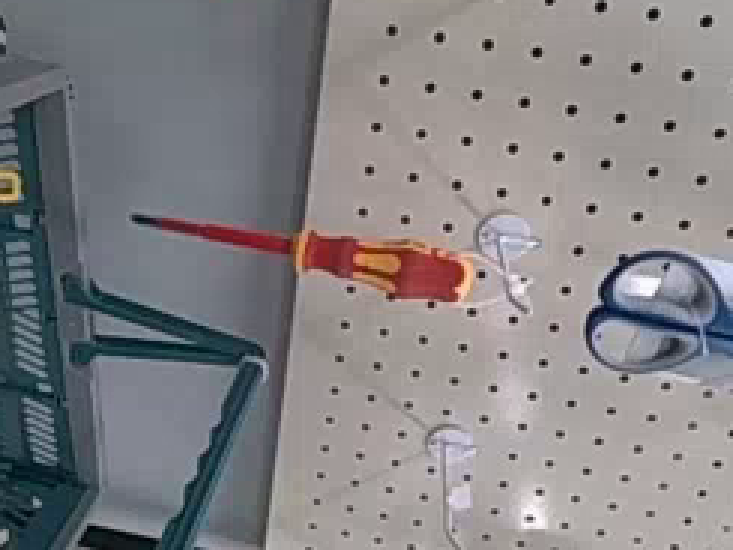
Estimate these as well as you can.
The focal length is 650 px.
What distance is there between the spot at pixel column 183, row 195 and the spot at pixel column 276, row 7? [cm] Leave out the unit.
15.1
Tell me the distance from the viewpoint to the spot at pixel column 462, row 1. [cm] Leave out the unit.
38.9
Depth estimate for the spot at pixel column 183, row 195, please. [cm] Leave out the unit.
48.1
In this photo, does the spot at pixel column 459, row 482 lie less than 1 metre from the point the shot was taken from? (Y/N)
Y
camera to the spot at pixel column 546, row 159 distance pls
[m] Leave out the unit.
0.418
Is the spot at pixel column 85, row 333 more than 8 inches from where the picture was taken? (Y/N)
Y
